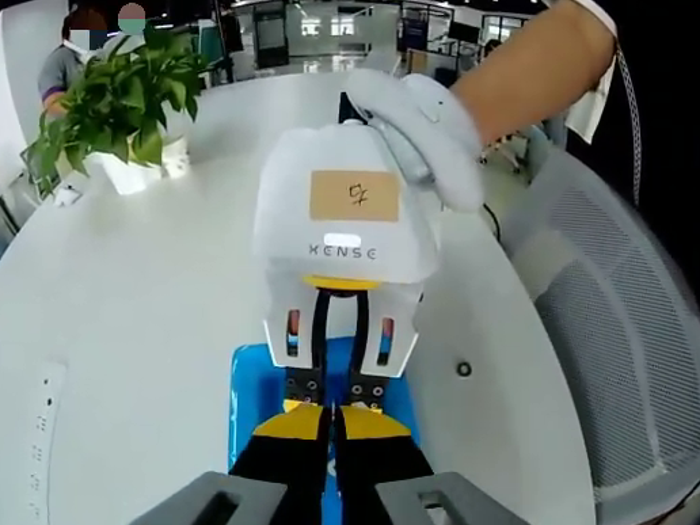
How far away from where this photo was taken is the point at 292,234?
0.274 feet

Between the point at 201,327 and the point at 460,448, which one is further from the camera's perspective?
the point at 201,327

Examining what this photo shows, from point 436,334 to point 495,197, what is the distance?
6.254 feet

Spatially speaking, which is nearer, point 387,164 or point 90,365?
point 387,164

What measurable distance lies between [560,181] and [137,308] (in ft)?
1.806

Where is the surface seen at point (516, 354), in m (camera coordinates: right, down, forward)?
(0.172, 0.091, 0.246)

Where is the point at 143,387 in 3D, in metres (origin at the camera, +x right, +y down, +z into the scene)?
(-0.200, 0.120, 0.205)

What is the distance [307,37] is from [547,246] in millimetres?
5692

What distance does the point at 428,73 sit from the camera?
12.898 ft

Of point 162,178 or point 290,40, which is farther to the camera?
point 290,40

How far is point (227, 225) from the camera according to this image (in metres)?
0.372

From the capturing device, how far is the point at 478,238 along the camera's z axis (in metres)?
0.367

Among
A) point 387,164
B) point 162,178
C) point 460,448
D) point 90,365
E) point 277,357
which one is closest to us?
point 387,164

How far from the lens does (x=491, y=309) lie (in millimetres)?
285

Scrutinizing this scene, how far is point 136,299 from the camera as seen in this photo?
27.7 centimetres

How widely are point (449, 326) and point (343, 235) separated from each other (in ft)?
0.742

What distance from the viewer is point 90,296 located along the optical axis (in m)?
0.274

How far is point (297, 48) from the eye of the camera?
13.852 feet

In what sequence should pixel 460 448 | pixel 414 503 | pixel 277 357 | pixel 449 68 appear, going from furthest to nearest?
pixel 449 68 > pixel 460 448 > pixel 277 357 > pixel 414 503

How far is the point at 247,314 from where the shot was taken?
0.898 feet

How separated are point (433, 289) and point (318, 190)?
9.72 inches

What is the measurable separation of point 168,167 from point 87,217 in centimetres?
22.1

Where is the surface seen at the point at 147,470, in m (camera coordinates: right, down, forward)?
(-0.172, 0.178, 0.150)
